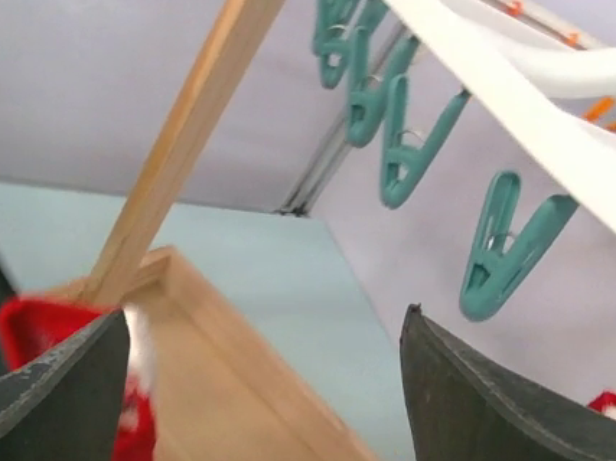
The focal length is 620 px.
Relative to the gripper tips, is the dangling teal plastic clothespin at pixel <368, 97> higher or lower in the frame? The dangling teal plastic clothespin at pixel <368, 97> is higher in the frame.
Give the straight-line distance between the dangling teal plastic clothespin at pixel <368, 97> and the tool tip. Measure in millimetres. Something like 188 millimetres.
